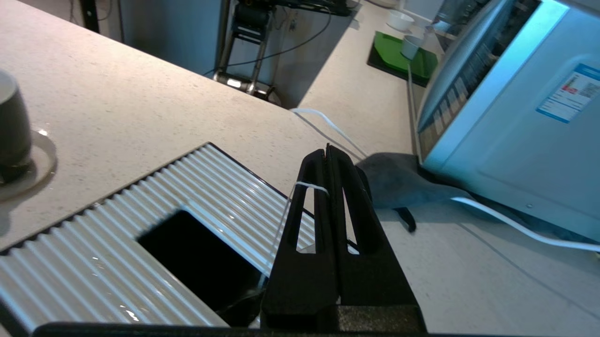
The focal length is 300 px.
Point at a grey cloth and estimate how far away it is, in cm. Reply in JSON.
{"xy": [401, 187], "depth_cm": 42.3}
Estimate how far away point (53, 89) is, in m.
0.422
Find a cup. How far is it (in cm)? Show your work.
Location: (15, 134)
Opposite edges: (15, 80), (15, 179)
Apparent size = 179 − 80 = 99 px
Real size ≈ 9.9 cm
Depth = focal length × real size / apparent size = 300 × 9.9 / 99 = 30.0 cm
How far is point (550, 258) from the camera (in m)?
0.446
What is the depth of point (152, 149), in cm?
39.2
